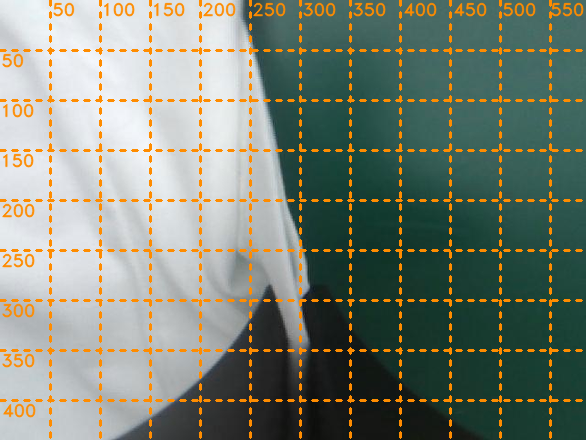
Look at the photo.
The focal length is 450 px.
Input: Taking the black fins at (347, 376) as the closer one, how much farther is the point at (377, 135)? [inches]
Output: Behind the black fins at (347, 376), at a greater camera distance, sits the point at (377, 135), by 2.6 inches.
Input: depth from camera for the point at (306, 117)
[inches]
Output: The z-distance from the camera to the point at (306, 117) is 5.7 inches.
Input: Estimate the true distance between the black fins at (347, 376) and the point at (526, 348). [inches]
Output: From the black fins at (347, 376) to the point at (526, 348) it is 4.4 inches.
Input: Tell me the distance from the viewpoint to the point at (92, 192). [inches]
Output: The point at (92, 192) appears at a camera distance of 6.1 inches.
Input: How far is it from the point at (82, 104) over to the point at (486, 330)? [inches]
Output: Measured point to point, the point at (82, 104) and the point at (486, 330) are 6.1 inches apart.
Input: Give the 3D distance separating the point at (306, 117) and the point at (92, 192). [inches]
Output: The segment joining the point at (306, 117) and the point at (92, 192) has a length of 3.0 inches.
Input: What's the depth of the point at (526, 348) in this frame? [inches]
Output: From the look of it, the point at (526, 348) is 6.2 inches from the camera.
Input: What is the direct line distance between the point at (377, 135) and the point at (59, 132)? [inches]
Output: The distance separating the point at (377, 135) and the point at (59, 132) is roughly 4.1 inches.
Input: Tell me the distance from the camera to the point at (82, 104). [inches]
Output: From the lens, the point at (82, 104) is about 5.7 inches away.
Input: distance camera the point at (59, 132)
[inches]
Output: The depth at the point at (59, 132) is 5.9 inches.
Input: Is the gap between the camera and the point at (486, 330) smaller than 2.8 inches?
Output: Nope
